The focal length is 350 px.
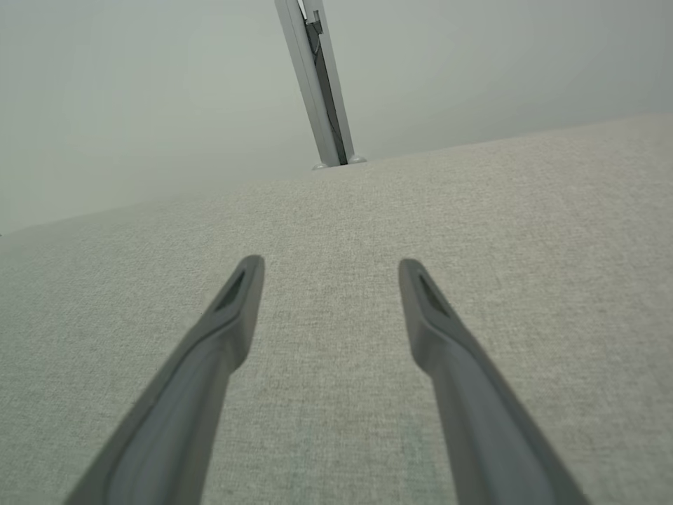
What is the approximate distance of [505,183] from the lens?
0.912 feet

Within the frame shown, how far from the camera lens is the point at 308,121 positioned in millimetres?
655

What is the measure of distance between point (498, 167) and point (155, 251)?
32.6cm

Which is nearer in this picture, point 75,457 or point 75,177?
point 75,457

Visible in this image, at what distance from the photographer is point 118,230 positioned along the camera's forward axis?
1.288 ft

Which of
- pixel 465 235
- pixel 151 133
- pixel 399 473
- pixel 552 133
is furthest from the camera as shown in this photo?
pixel 151 133

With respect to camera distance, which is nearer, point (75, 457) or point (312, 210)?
point (75, 457)

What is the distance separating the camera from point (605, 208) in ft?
0.743

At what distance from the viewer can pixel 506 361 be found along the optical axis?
16.1 centimetres

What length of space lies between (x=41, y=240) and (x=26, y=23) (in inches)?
18.27

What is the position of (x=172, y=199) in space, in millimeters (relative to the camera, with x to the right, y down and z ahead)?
(-218, -71, 450)

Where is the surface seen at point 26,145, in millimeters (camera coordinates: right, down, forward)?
(-697, -241, 739)

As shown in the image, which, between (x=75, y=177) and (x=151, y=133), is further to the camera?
(x=75, y=177)

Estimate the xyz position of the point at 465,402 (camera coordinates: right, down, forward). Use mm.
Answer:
(25, 29, 65)

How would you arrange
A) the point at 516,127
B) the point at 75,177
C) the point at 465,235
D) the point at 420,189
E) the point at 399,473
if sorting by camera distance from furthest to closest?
the point at 75,177 → the point at 516,127 → the point at 420,189 → the point at 465,235 → the point at 399,473

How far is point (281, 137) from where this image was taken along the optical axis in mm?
678

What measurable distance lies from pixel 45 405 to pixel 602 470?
0.959 ft

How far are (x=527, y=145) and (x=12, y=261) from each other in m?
0.606

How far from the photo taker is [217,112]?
0.659 metres

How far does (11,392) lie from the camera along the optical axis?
22.2 cm

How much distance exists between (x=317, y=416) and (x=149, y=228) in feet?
1.001

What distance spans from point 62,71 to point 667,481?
93.7 cm

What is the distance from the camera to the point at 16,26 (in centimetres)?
59.2
